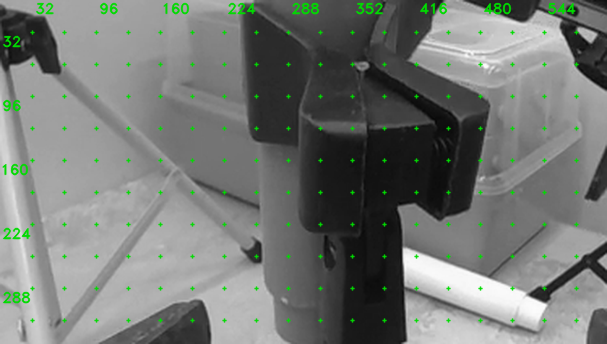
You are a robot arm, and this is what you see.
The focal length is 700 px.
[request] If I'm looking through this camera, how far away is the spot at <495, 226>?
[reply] Roughly 60.4cm
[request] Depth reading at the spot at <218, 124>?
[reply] Roughly 77.1cm
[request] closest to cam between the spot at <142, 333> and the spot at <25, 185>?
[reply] The spot at <142, 333>
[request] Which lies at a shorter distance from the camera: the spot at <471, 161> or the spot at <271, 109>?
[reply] The spot at <471, 161>
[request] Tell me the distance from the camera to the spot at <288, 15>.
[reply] Roughly 17.8cm
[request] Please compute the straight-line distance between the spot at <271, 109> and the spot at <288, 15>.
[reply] Roughly 2.4cm
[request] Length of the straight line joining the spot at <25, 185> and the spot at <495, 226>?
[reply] Roughly 37.5cm
